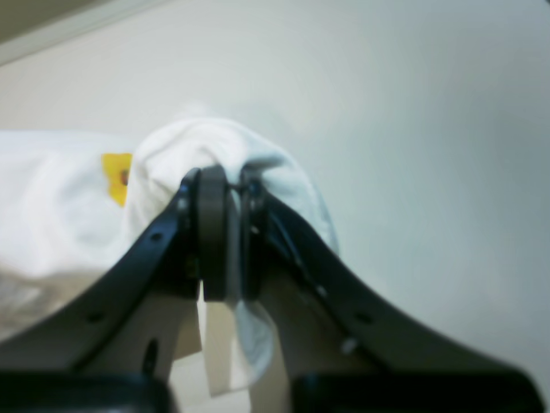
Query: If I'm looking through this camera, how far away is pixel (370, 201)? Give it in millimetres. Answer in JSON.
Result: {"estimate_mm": 269}
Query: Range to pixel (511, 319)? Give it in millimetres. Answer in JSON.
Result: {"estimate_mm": 220}
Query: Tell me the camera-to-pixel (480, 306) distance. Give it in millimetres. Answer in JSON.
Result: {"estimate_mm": 226}
